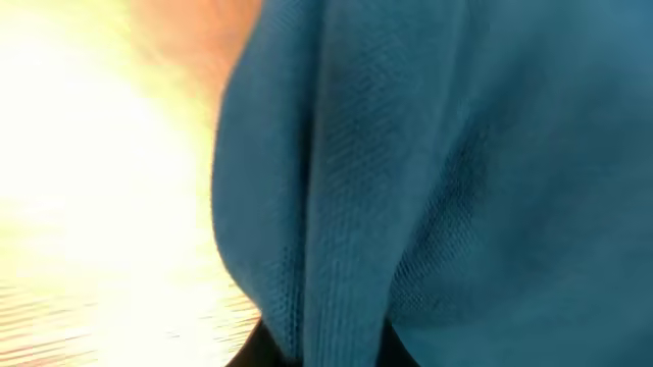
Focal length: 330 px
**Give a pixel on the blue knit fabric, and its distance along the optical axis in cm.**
(x=429, y=184), 12.9 cm

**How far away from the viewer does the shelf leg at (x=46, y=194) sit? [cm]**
I can't tell, because I don't see any shelf leg.

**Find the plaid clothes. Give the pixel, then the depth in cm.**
I don't see the plaid clothes anywhere in the frame.

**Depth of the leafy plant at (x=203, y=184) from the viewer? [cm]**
I can't answer that: there isn't a leafy plant in the photo.

